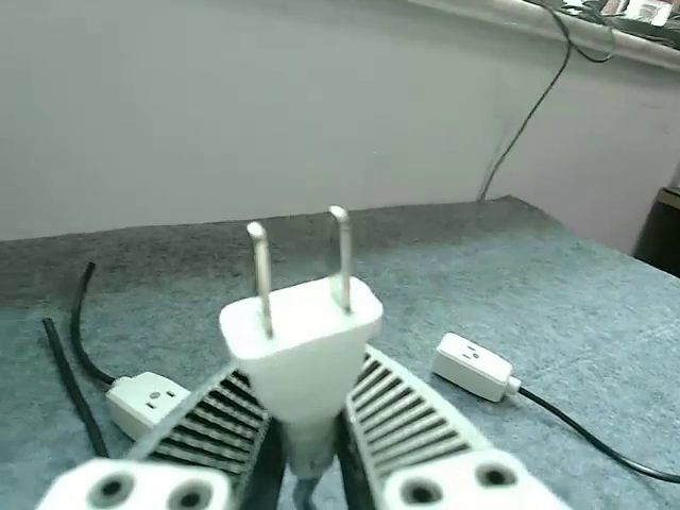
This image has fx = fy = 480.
How far does the camera sit from the two-prong plug at 304,340 (mm)? Roughly is fine.
Roughly 77 millimeters from the viewpoint.
How far off is the two-prong plug at 304,340 from the point at 226,298 (mm)? Roughly is fine.
Estimated: 325 millimeters.
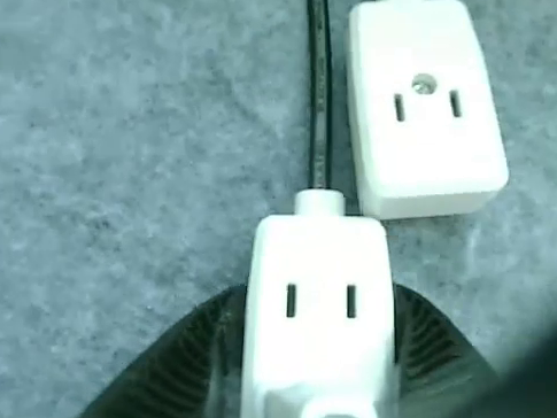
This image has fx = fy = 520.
How far does the camera sit from the three-hole outlet socket at 426,125 (mm)? Roughly is fine.
Roughly 98 millimeters from the viewpoint.
How far off is the three-hole outlet socket at 426,125 from the point at 387,79 (mm)? Roughly is fine.
Estimated: 12 millimeters.
